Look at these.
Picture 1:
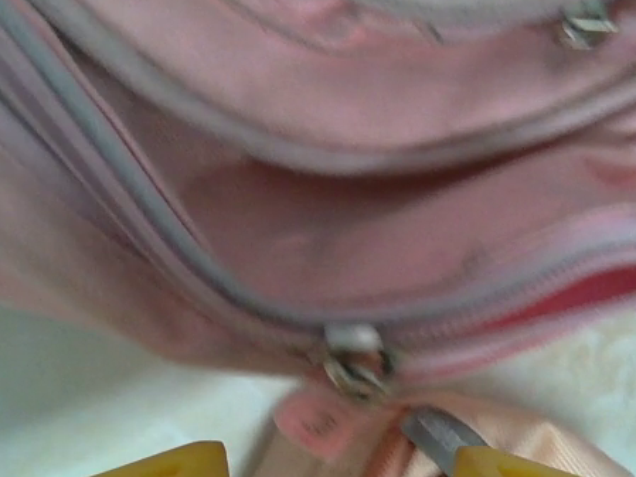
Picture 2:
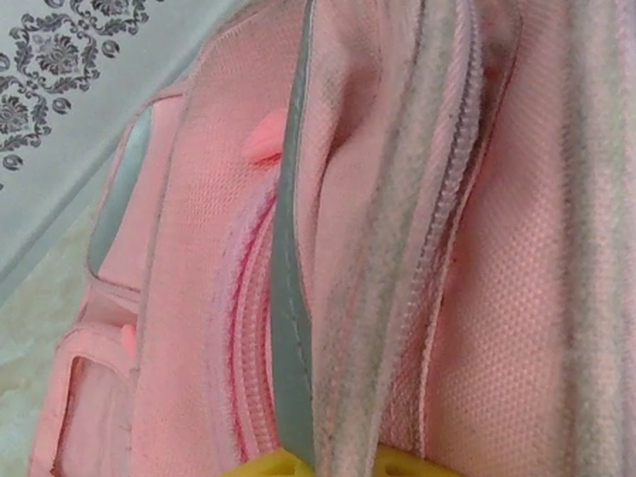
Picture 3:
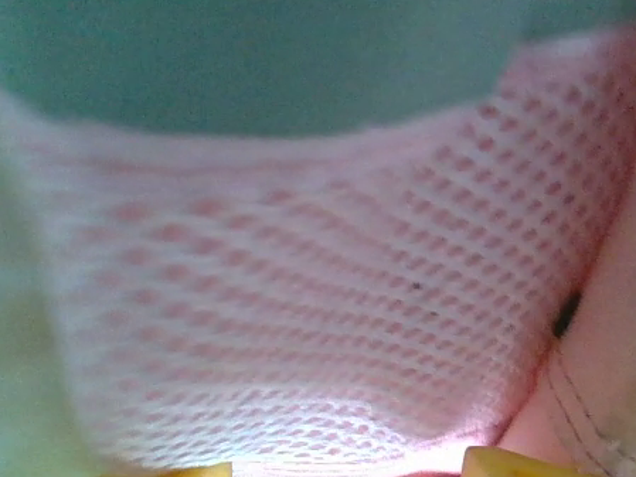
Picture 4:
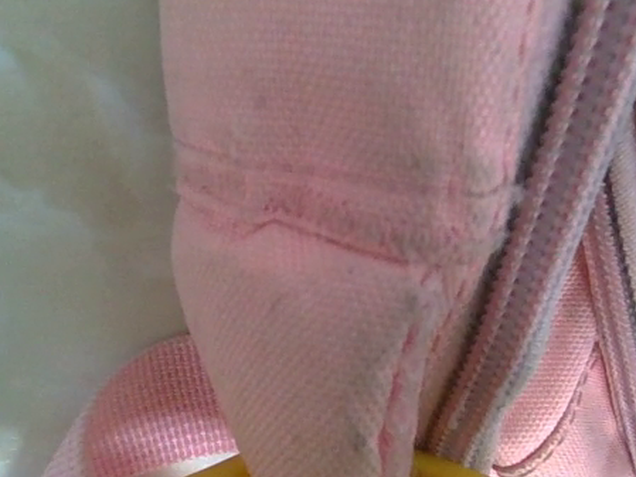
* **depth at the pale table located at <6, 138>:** 7.5 centimeters
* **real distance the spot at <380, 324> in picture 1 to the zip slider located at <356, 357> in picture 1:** 0.6 centimeters
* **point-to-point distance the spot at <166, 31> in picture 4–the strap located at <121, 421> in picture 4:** 6.0 centimeters
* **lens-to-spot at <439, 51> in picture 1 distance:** 10.1 centimeters
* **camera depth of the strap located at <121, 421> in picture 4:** 9.0 centimeters
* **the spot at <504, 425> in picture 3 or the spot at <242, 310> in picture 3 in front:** the spot at <242, 310> in picture 3
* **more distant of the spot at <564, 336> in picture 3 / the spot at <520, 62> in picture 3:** the spot at <564, 336> in picture 3
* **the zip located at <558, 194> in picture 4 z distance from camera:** 7.5 centimeters
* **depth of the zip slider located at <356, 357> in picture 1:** 7.6 centimeters
